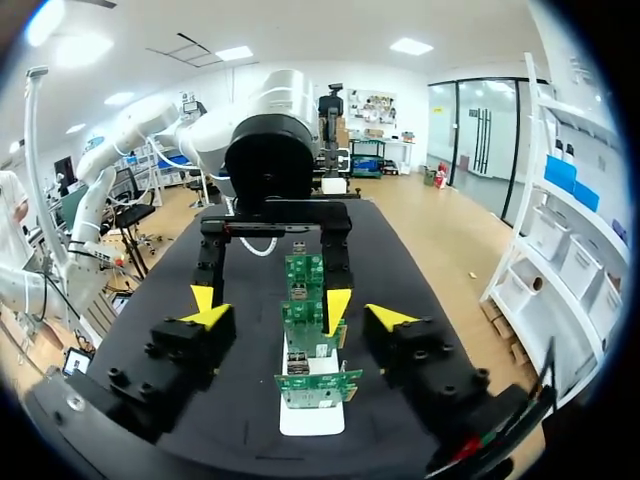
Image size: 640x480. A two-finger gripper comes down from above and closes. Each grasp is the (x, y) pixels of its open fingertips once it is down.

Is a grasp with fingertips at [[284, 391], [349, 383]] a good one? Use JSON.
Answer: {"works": false, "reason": "too_narrow"}

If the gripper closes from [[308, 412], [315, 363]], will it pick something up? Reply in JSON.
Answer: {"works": true}

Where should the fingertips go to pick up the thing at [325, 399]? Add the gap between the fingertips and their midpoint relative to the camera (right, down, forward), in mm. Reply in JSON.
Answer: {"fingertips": [[318, 362], [323, 412]], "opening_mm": 49, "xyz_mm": [12, 127, 140]}

